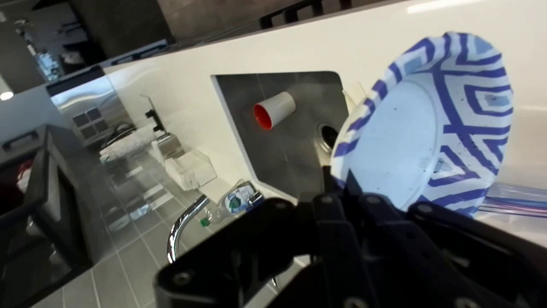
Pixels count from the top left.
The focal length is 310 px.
Tell me: the spot at pixel [227, 206] or the spot at pixel [127, 44], which is nearer the camera? Answer in a sentence.
In the depth comparison of the spot at pixel [227, 206] and the spot at pixel [127, 44], the closer one is the spot at pixel [227, 206].
Tell me: the spot at pixel [133, 43] or the spot at pixel [84, 82], which is nearer the camera? Answer in a sentence.
In the depth comparison of the spot at pixel [133, 43] and the spot at pixel [84, 82], the closer one is the spot at pixel [84, 82].
Tell me: the spot at pixel [21, 288] or the spot at pixel [384, 122], which is nearer the camera? Answer in a sentence.
In the depth comparison of the spot at pixel [21, 288] and the spot at pixel [384, 122], the closer one is the spot at pixel [384, 122].
Not the pixel distance, the real one: how far is the spot at pixel [384, 122] from the spot at pixel [227, 206]? Answer in a sentence.
distance from the spot at pixel [384, 122] to the spot at pixel [227, 206] is roughly 95.9 centimetres
Camera distance of the spot at pixel [359, 118]? Answer in a sentence.
The spot at pixel [359, 118] sits 13.8 centimetres from the camera.
